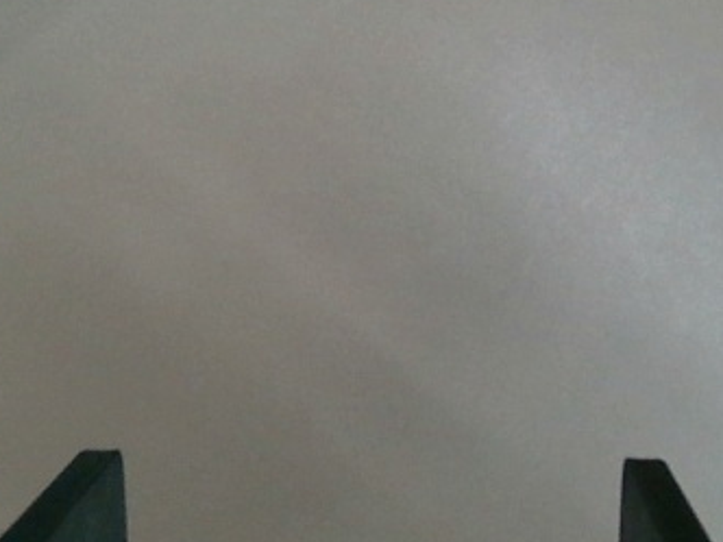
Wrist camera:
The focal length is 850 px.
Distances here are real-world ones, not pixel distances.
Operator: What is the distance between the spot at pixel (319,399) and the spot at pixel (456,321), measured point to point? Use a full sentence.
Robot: The distance from the spot at pixel (319,399) to the spot at pixel (456,321) is 0.084 meters.
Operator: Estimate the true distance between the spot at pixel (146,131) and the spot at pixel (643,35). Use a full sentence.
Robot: The real-world distance between the spot at pixel (146,131) and the spot at pixel (643,35) is approximately 0.244 meters.
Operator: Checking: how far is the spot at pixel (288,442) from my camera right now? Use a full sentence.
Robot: The camera's distance to the spot at pixel (288,442) comes out to 0.472 meters.
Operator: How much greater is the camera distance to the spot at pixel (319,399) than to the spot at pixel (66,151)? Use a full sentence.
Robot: With the spot at pixel (66,151) set to zero depth, the spot at pixel (319,399) sits at 0.068 meters.
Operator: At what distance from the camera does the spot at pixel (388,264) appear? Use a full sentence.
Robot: The spot at pixel (388,264) has a depth from the camera of 0.435 meters.
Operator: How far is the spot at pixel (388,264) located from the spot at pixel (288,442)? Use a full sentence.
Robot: The straight-line distance between the spot at pixel (388,264) and the spot at pixel (288,442) is 0.115 meters.
